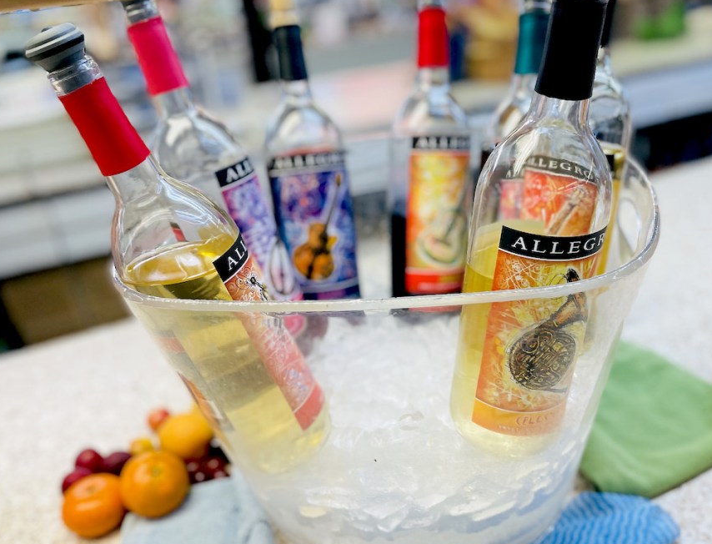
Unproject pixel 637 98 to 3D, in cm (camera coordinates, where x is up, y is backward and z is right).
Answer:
(64, -218, 105)

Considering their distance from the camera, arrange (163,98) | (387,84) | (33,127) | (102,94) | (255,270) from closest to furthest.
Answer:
1. (102,94)
2. (255,270)
3. (163,98)
4. (33,127)
5. (387,84)

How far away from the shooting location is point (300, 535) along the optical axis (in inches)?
17.5

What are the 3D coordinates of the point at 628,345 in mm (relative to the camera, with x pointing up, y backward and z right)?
(-85, -675, 317)

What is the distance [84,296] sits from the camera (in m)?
1.75

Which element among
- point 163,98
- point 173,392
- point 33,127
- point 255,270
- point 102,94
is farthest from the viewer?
point 33,127

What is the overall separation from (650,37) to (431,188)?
2.51 metres

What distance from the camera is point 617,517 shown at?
1.50 ft

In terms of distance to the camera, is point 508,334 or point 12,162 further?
point 12,162

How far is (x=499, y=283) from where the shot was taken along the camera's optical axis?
0.37 meters

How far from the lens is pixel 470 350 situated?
38cm

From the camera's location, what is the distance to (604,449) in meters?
0.53

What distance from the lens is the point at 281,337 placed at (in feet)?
1.26

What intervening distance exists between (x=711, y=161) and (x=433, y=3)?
0.96 metres

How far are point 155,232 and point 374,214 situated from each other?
13.1 inches

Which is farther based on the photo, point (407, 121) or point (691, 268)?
point (691, 268)

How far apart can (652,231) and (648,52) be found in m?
2.46

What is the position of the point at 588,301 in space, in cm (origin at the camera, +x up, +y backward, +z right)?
(-2, -34, 13)

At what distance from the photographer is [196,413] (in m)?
0.61

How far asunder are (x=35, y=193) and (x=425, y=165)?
1434 millimetres

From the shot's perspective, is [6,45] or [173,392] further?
[6,45]

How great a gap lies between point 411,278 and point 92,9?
1.84 meters

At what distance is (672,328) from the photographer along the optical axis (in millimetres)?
710
